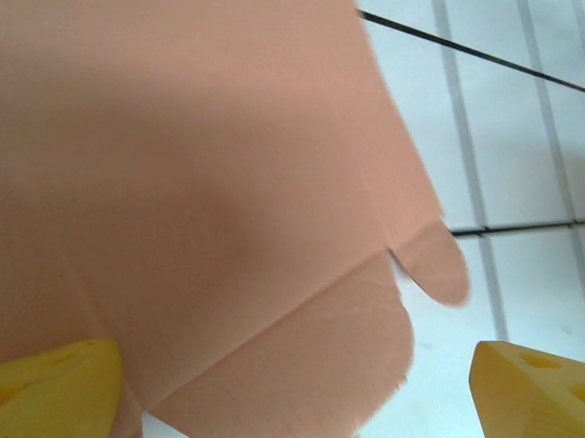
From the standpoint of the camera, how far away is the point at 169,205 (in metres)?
0.117

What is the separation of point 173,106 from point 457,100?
0.152 metres

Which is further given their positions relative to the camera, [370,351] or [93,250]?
[370,351]

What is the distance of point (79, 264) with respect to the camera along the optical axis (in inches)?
3.99

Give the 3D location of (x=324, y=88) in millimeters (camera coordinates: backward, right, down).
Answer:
(-160, 12, -50)

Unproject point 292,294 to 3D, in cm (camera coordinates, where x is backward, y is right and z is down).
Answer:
(-13.4, 0.0, 2.4)

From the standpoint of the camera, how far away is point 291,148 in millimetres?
146

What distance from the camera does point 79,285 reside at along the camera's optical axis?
10.0 cm

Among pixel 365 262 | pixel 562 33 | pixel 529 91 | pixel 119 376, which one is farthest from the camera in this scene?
pixel 562 33

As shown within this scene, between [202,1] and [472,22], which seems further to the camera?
[472,22]

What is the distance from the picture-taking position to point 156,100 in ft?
0.398

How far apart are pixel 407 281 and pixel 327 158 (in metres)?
0.059

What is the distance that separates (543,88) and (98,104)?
0.278 meters

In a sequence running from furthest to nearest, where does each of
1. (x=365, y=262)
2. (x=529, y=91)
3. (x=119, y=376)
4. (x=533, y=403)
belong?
(x=529, y=91), (x=365, y=262), (x=119, y=376), (x=533, y=403)

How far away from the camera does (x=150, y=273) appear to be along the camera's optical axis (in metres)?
0.111

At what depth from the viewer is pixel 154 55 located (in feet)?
0.404

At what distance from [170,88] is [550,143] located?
24.6 centimetres

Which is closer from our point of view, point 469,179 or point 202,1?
point 202,1

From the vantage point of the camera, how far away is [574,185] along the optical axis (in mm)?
273

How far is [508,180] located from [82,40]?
21.1 centimetres

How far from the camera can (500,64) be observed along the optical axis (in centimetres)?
24.5

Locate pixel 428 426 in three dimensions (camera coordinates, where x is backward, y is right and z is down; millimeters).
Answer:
(-160, 52, 79)

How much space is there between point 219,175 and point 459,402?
0.135 metres
